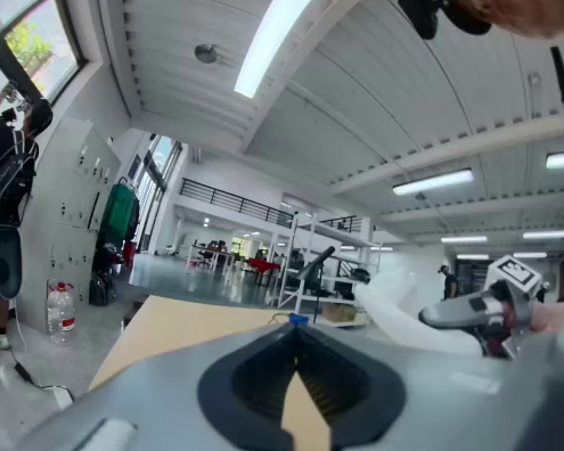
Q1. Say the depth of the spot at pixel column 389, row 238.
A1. About 488 centimetres

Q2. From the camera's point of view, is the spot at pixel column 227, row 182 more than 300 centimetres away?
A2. Yes

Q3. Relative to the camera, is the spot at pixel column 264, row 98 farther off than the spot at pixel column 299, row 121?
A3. No

